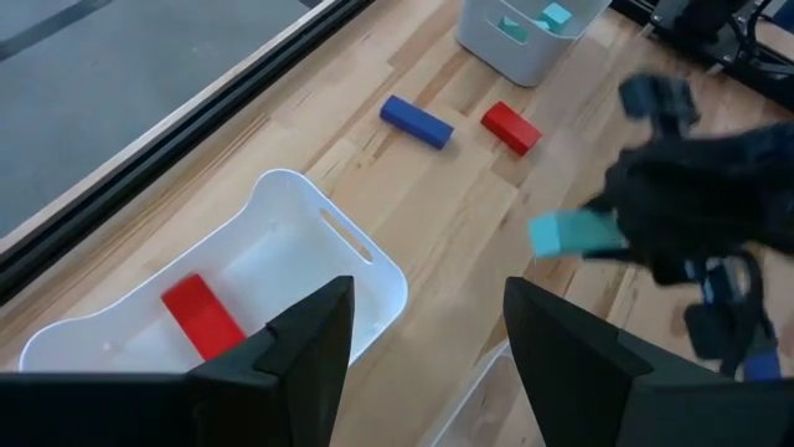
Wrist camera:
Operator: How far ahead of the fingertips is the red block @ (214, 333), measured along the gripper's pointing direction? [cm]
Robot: 14.8 centimeters
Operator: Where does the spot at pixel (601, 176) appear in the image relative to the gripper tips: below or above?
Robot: above
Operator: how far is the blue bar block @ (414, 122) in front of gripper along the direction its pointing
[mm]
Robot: 333 millimeters
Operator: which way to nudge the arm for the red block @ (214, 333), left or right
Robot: left
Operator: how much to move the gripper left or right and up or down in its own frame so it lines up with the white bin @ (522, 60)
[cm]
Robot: 12.9 centimeters to the right, 7.9 centimeters up
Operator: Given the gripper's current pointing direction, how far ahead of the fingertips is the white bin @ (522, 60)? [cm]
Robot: 39.7 centimeters
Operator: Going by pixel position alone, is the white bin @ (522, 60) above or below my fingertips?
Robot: above
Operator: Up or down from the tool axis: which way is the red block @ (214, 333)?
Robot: down
